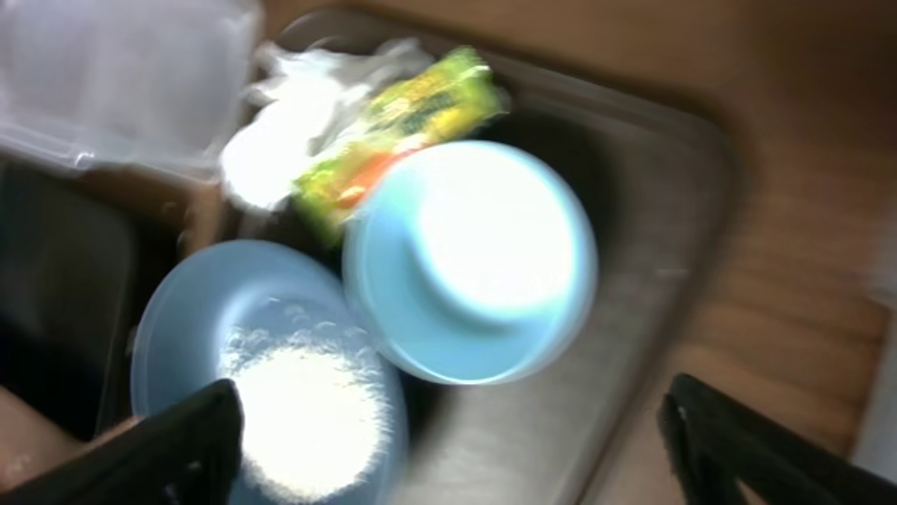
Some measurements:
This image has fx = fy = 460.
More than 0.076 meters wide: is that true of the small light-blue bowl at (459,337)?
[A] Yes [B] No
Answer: A
